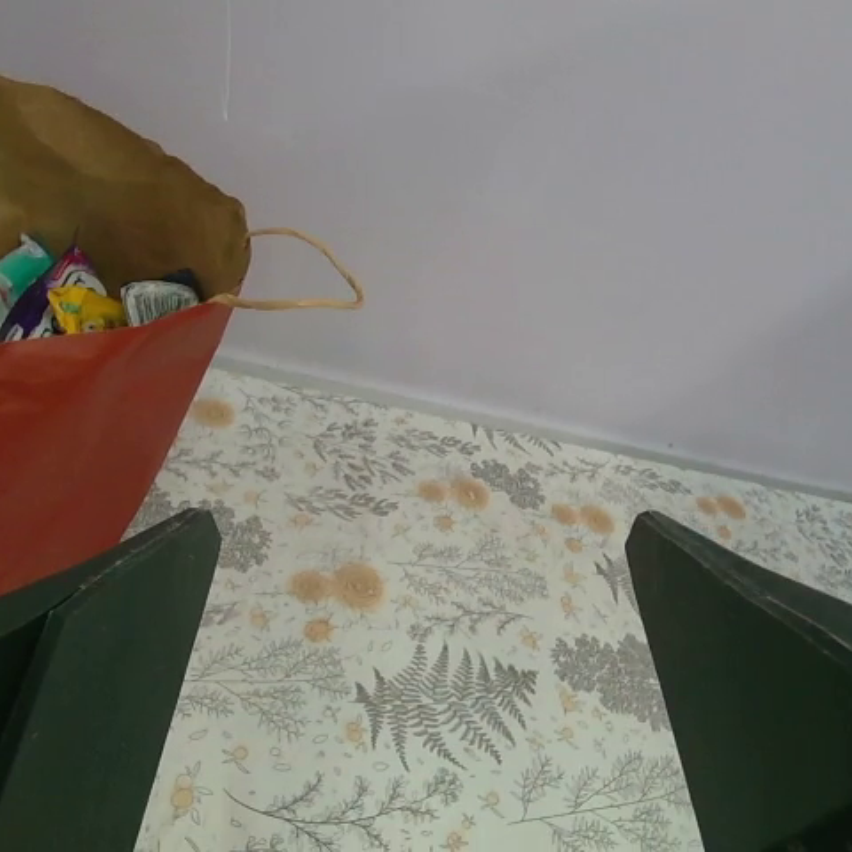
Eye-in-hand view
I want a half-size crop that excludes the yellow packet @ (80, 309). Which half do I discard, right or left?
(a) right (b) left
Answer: b
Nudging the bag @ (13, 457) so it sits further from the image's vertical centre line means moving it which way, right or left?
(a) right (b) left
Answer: b
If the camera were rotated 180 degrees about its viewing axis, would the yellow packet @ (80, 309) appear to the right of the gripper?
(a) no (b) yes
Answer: b
